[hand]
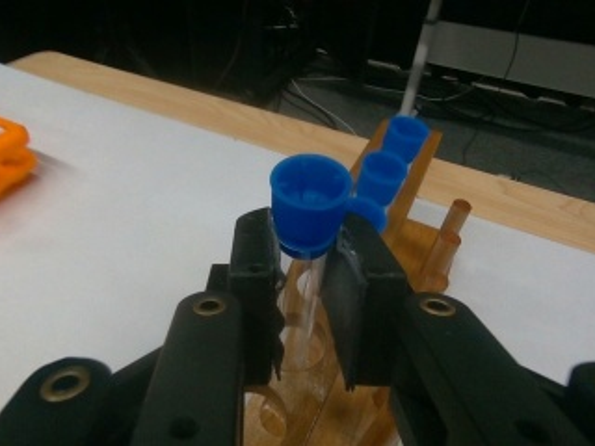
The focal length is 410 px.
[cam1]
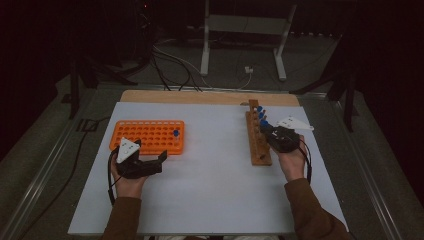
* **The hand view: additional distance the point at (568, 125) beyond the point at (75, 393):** 1693 millimetres.
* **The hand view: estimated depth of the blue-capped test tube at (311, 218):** 72 millimetres.
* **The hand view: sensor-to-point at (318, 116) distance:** 1722 millimetres.
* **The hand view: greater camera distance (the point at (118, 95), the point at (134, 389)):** The point at (118, 95).
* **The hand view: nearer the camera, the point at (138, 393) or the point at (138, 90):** The point at (138, 393).
